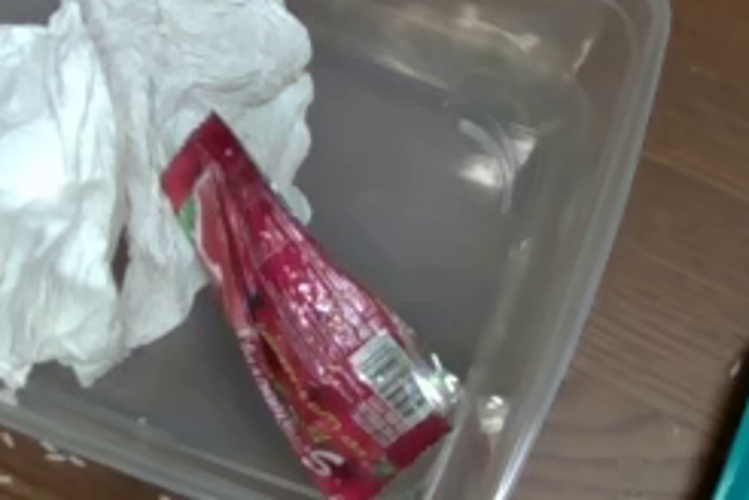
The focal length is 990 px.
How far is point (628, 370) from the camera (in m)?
0.368
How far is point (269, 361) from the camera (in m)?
0.333
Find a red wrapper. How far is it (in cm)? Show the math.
Location: (354, 385)
Edges: (162, 181), (411, 461)
Size in the image = sqrt((411 - 162)^2 + (461 - 181)^2) = 375 px
Actual size: about 12.9 cm
Depth = focal length * actual size / size in the image = 990 * 12.9 / 375 = 34.1 cm
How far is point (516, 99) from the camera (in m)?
0.379
